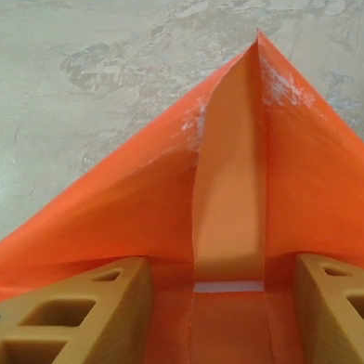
Wrist camera up/down from the tool axis toward the paper at [314, 190]	Up
the paper at [314, 190] camera depth	0.08 m
the paper at [314, 190] sideways correction	0.02 m to the right
